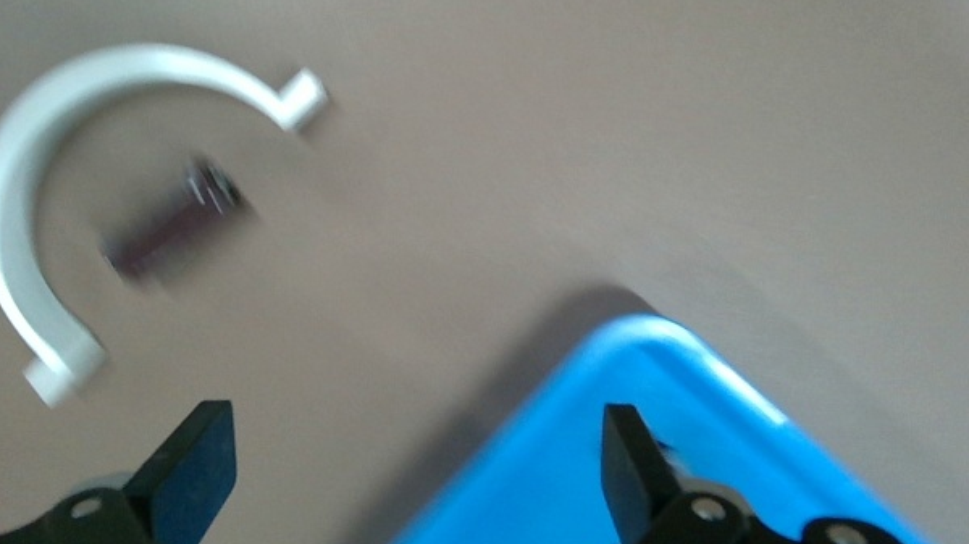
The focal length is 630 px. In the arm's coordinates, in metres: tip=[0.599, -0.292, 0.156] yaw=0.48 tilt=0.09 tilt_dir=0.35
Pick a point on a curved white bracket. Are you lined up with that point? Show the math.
Curved white bracket: at (23, 144)
Where the gripper would land: (411, 290)
Gap right in the image ≈ -0.179 m
Gap up in the image ≈ 0.079 m
Image right, in the arm's axes = (cos(yaw), sin(yaw)) = (cos(0.48), sin(0.48)) = (0.887, 0.462)
Image up, in the arm's axes = (-sin(yaw), cos(yaw)) = (-0.462, 0.887)
Move = gap right × image right + gap up × image up = -0.179 × (0.887, 0.462) + 0.079 × (-0.462, 0.887) = (-0.195, -0.013) m
Goal = tip + move = (0.599, -0.292) + (-0.195, -0.013) = (0.404, -0.305) m
Length of the move = √((-0.195)² + (-0.013)²) = 0.195 m
Lined up (within 0.02 m)? 0.195 ≥ 0.02, so no
